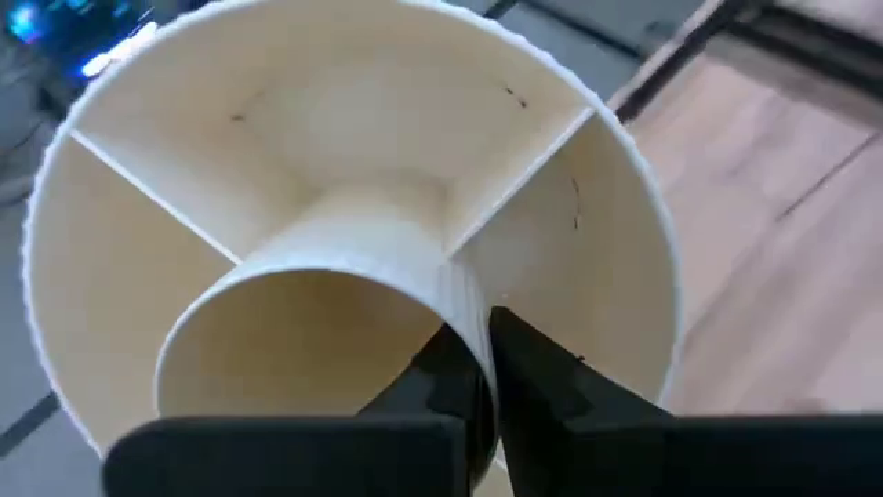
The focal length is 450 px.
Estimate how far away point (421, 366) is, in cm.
7.3
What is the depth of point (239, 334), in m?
0.114
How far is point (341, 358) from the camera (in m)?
0.137
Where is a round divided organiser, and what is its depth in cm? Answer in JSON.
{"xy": [341, 173], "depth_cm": 14.6}
